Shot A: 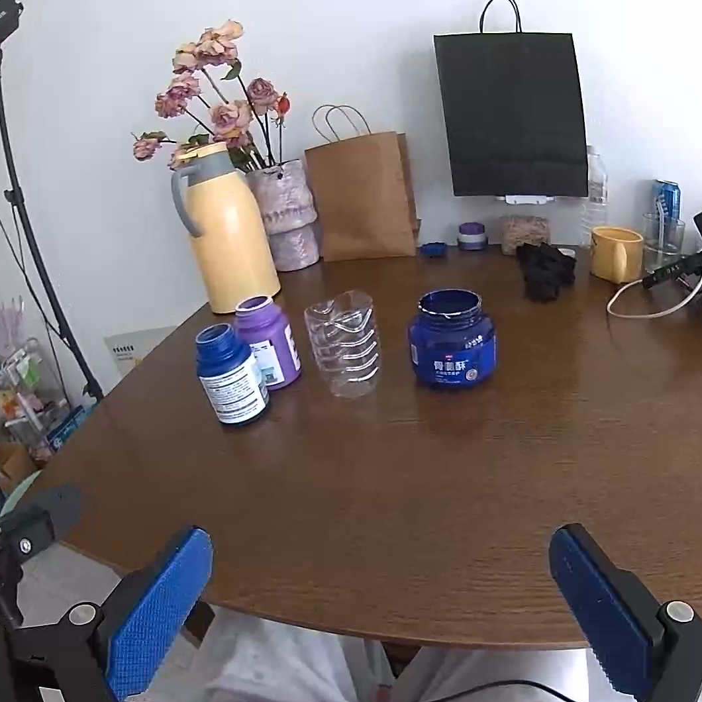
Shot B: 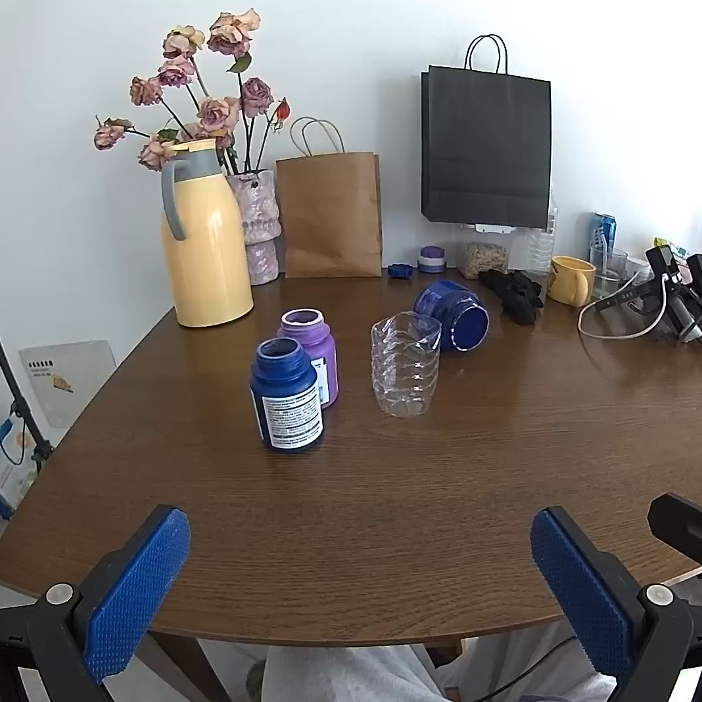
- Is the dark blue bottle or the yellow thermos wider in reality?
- the yellow thermos
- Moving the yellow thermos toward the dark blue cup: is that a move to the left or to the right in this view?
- right
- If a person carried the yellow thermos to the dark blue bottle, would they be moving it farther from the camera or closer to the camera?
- closer
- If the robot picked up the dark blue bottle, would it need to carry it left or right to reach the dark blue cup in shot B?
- right
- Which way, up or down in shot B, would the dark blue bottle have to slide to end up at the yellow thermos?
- up
